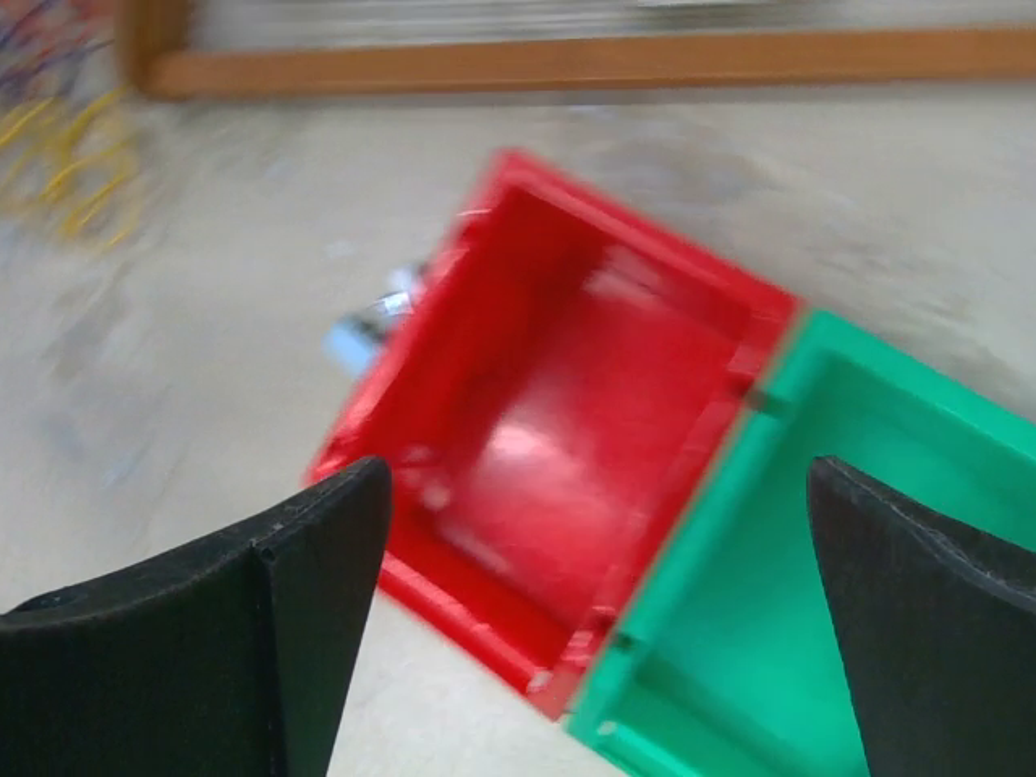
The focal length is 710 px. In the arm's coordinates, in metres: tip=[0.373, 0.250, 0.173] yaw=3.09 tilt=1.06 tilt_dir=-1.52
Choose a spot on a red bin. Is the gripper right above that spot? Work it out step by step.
Red bin: at (617, 309)
Spot straight below the gripper: (669, 489)
Offset right in the picture ≈ -0.021 m
Offset up in the picture ≈ 0.079 m
Picture right, in the arm's axes = (cos(yaw), sin(yaw)) = (cos(3.09), sin(3.09)) = (-0.999, 0.052)
Picture up, in the arm's axes = (-sin(yaw), cos(yaw)) = (-0.052, -0.999)
Move = offset right × picture right + offset up × picture up = -0.021 × (-0.999, 0.052) + 0.079 × (-0.052, -0.999) = (0.017, -0.080) m
Goal = tip + move = (0.373, 0.250) + (0.017, -0.080) = (0.390, 0.170) m
Length of the move = √(0.017² + (-0.080)²) = 0.082 m
Lined up (within 0.02 m)? 0.082 ≥ 0.02, so no
